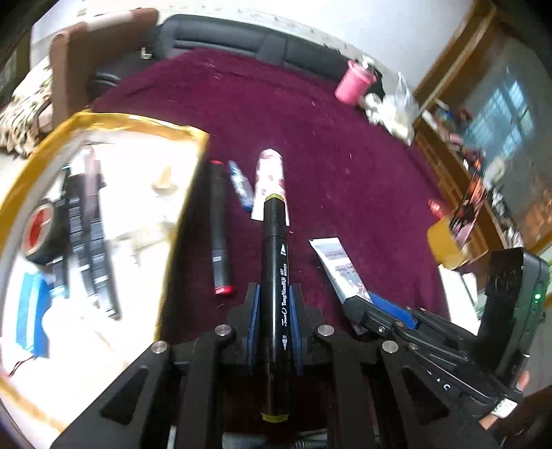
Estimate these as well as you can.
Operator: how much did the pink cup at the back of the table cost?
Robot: Can't tell from the photo.
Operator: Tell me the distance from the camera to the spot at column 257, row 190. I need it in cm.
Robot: approximately 22.4 cm
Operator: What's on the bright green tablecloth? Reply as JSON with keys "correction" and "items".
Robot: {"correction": "the tablecloth is dark purple, not green", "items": ["yellow-rimmed box", "pens", "white tube", "pink cup"]}
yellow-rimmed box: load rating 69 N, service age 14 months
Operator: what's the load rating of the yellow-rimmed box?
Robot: 69 N
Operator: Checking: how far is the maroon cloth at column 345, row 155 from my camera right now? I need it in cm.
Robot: approximately 35.8 cm
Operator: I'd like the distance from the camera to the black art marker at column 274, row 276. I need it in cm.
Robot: approximately 11.5 cm
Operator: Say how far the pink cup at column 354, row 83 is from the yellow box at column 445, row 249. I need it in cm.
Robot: approximately 53.7 cm
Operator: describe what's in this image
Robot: A black gripper is over a dark purple tablecloth with pens and tubes on it, next to a yellow-rimmed box holding more items, with a pink cup toward the back.
